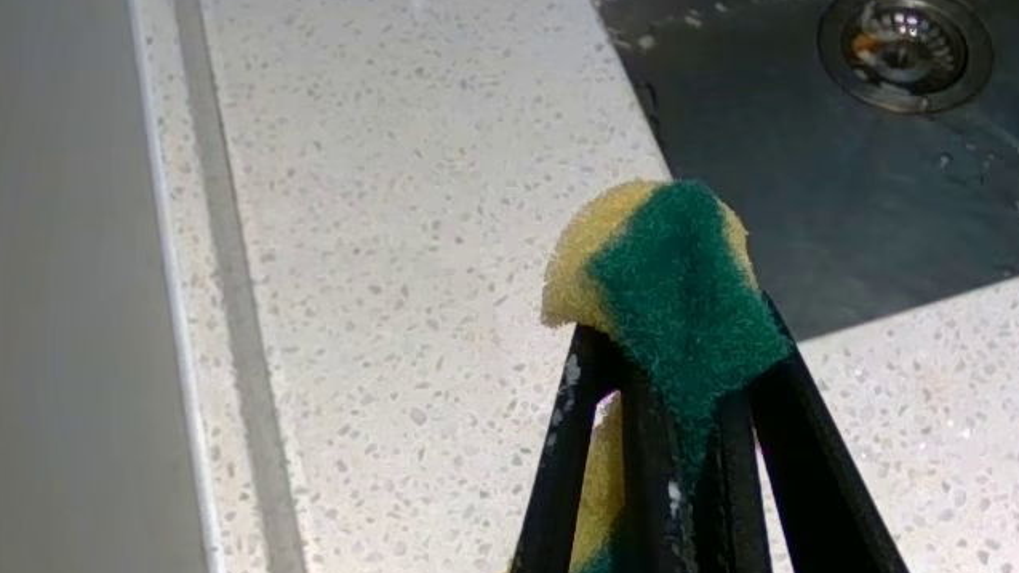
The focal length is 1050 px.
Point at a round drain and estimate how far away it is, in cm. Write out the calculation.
Pixel: (906, 48)
Edge pixels: (819, 47), (991, 47)
Size in the image = 991 - 819 = 172 px
Real size ≈ 11.4 cm
Distance = focal length × real size / size in the image = 1050 × 11.4 / 172 = 69.6 cm
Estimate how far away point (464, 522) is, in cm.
30.3
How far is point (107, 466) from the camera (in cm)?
23.2
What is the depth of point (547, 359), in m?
0.335
